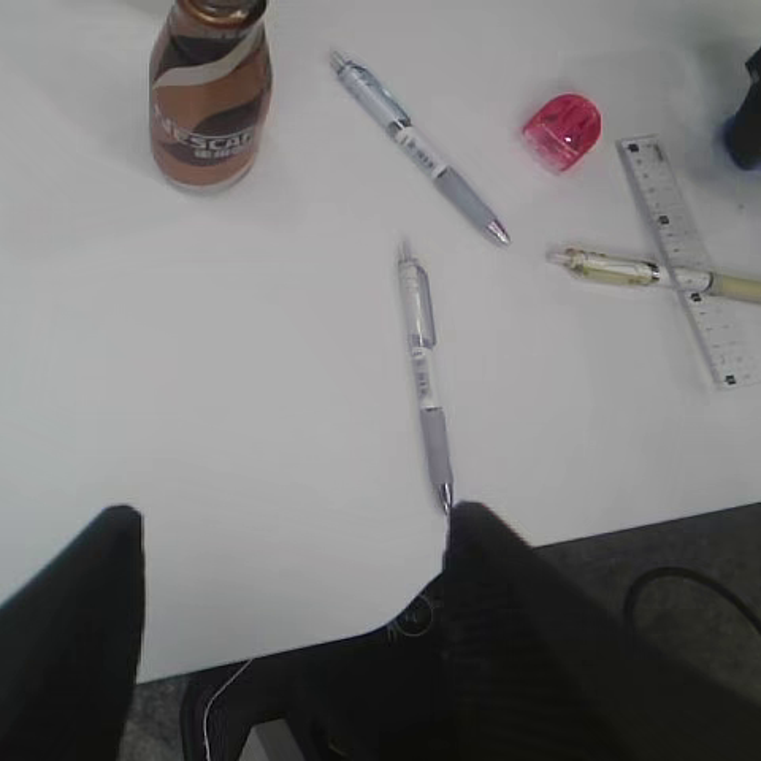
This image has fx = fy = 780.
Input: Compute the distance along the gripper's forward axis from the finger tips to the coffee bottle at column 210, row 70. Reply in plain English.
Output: 24.1 centimeters ahead.
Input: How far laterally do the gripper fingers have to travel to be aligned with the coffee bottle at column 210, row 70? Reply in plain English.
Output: 3.3 centimeters left, roughly.
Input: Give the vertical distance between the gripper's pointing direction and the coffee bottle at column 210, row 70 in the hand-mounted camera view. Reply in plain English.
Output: That's 6.6 centimeters up, gripper frame.
